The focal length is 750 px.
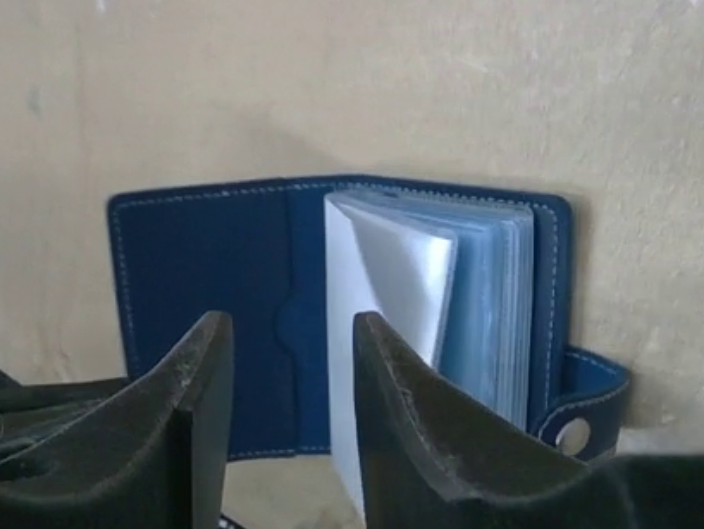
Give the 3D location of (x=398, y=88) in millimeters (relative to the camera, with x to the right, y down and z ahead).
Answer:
(14, -54, 231)

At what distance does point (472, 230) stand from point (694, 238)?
5.3 cm

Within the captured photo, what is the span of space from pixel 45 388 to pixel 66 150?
0.17 m

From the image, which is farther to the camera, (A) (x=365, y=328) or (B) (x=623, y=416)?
(B) (x=623, y=416)

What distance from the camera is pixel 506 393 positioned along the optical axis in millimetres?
210

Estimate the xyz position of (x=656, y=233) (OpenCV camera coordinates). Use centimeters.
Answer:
(7.5, -0.8, 19.0)

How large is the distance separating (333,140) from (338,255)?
0.137 ft

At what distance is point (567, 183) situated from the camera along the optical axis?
0.20m

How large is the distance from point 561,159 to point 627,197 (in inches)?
0.78

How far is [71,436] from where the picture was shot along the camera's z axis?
0.08m

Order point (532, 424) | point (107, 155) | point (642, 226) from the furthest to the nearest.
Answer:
1. point (107, 155)
2. point (532, 424)
3. point (642, 226)

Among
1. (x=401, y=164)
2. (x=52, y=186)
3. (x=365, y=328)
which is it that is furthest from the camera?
(x=52, y=186)

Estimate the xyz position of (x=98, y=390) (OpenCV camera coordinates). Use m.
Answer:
(-0.085, 0.042, 0.245)

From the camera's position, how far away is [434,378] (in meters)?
0.11

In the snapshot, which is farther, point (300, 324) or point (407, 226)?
point (300, 324)

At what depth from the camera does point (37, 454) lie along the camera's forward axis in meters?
0.08

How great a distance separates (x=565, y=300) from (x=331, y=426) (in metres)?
0.10

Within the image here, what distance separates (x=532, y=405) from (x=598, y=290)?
37mm

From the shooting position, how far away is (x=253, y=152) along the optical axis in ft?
0.92

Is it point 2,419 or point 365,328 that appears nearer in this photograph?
point 365,328

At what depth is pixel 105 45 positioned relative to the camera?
0.33 m

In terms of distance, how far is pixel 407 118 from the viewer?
0.760 feet

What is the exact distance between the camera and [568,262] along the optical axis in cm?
20.4
